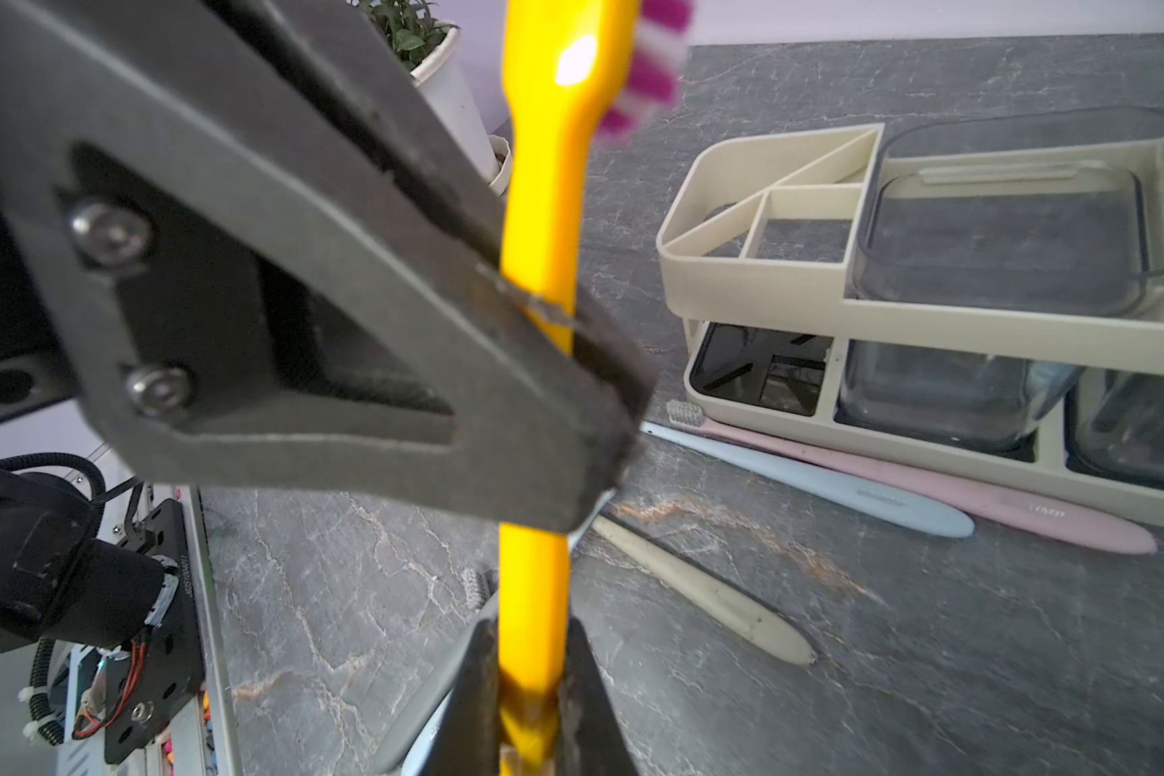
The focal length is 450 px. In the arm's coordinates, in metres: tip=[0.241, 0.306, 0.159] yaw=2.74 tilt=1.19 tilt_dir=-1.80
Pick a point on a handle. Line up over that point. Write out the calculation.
Handle: pixel (534, 580)
Spot straight below the gripper: (655, 729)
Gap right in the picture ≈ 0.015 m, ignoring height (the point only appears left of the landing spot because of the viewpoint)
Gap up in the picture ≈ 0.002 m
Picture right, in the arm's axes = (cos(yaw), sin(yaw)) = (cos(2.74), sin(2.74)) = (-0.920, 0.391)
Picture up, in the arm's axes = (-sin(yaw), cos(yaw)) = (-0.391, -0.920)
Move = gap right × picture right + gap up × picture up = 0.015 × (-0.920, 0.391) + 0.002 × (-0.391, -0.920) = (-0.015, 0.004) m
Goal = tip + move = (0.241, 0.306) + (-0.015, 0.004) = (0.226, 0.310) m
Length of the move = √((-0.015)² + 0.004²) = 0.016 m
Already lined up (within 0.02 m)? 0.016 < 0.02, so yes
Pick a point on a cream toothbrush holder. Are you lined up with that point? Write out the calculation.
Cream toothbrush holder: pixel (681, 280)
Spot straight below the gripper: (655, 729)
Gap right in the picture ≈ 0.055 m
Gap up in the picture ≈ 0.137 m
Picture right, in the arm's axes = (cos(yaw), sin(yaw)) = (cos(2.74), sin(2.74)) = (-0.920, 0.391)
Picture up, in the arm's axes = (-sin(yaw), cos(yaw)) = (-0.391, -0.920)
Move = gap right × picture right + gap up × picture up = 0.055 × (-0.920, 0.391) + 0.137 × (-0.391, -0.920) = (-0.104, -0.105) m
Goal = tip + move = (0.241, 0.306) + (-0.104, -0.105) = (0.137, 0.201) m
Length of the move = √((-0.104)² + (-0.105)²) = 0.148 m
Lined up (within 0.02 m)? 0.148 ≥ 0.02, so no
